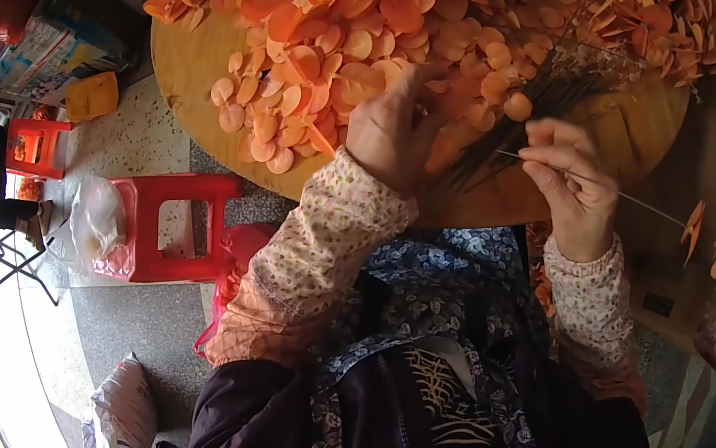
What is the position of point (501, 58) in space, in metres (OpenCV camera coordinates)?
(0.151, -0.180, 0.285)

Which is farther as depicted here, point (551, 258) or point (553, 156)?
point (551, 258)

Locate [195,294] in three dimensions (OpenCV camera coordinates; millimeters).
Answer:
(-671, 276, 1176)

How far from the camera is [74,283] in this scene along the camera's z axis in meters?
1.337

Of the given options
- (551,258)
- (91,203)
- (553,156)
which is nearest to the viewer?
(553,156)

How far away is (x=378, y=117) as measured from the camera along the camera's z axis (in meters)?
0.216

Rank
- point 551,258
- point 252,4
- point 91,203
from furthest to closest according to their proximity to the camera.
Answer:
point 91,203
point 252,4
point 551,258

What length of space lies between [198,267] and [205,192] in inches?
9.29

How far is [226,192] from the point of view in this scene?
1040 mm

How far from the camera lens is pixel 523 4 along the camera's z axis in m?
0.294

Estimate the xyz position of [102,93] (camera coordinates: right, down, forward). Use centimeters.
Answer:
(-130.7, -70.5, 115.2)

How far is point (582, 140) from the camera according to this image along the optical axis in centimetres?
19.7

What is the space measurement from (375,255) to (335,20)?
323 mm

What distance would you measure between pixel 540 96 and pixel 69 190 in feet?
7.262

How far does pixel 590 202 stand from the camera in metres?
0.189

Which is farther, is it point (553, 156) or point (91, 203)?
point (91, 203)

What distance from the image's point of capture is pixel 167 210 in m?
1.203

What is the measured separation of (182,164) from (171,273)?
0.610m

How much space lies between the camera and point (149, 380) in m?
1.210

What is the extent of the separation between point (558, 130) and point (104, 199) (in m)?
0.914

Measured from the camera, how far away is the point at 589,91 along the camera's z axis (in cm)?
27.7

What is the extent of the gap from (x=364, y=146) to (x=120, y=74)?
5.930 ft
